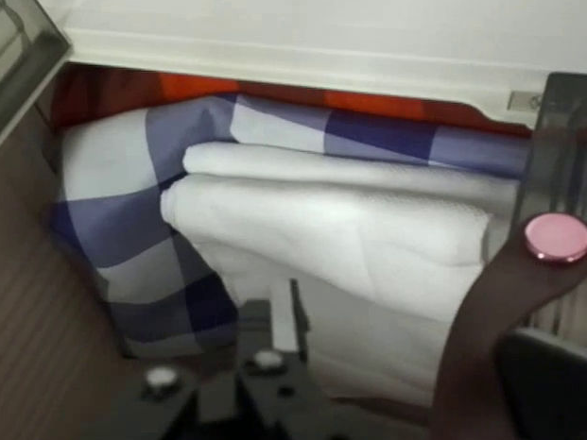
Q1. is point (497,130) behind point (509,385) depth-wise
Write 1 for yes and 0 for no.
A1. 1

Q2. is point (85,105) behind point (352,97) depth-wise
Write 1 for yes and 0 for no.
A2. 1

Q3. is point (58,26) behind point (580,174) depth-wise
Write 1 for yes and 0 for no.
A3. 1

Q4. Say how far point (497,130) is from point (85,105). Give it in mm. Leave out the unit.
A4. 193

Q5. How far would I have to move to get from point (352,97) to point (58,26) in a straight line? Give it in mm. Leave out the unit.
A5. 131

